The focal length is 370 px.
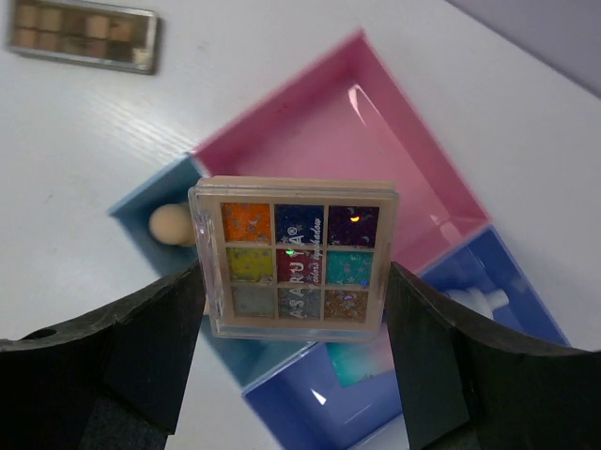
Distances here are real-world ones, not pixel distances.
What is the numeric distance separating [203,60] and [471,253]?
298 mm

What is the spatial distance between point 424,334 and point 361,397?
28.5cm

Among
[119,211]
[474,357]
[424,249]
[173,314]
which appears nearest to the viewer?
[474,357]

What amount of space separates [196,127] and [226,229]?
0.740ft

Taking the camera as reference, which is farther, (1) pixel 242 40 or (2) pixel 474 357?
(1) pixel 242 40

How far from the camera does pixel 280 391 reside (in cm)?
33.1

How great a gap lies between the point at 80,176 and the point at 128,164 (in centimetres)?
4.6

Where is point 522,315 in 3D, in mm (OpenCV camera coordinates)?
(186, 81, 317)

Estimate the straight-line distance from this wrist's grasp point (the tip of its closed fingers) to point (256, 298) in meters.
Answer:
0.020

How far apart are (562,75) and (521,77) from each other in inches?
1.43

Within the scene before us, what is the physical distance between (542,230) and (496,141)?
0.093m

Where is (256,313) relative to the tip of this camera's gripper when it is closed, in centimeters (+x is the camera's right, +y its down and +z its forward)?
(-1.6, 2.0, 0.7)

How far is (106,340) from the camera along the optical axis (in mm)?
76

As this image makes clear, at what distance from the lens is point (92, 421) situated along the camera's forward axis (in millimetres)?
73

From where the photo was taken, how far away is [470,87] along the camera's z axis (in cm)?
32.8

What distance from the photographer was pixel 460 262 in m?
0.335

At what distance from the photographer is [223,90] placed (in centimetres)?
33.0

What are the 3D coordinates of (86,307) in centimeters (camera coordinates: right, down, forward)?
(-20.9, 8.1, 34.4)

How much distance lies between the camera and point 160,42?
326mm

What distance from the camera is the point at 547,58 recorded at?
1.063 feet

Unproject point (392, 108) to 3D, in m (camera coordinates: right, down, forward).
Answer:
(0.066, -0.091, 0.293)

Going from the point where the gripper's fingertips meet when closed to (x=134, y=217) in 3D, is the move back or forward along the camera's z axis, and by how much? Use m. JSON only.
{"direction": "forward", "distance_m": 0.136}

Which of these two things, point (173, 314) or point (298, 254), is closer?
point (173, 314)

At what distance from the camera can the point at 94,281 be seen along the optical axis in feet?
1.123

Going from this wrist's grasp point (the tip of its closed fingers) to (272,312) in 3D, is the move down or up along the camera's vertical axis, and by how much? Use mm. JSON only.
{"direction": "down", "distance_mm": 19}

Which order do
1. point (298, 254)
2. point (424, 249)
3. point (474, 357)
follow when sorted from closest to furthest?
point (474, 357)
point (298, 254)
point (424, 249)

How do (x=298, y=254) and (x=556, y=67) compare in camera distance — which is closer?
(x=298, y=254)
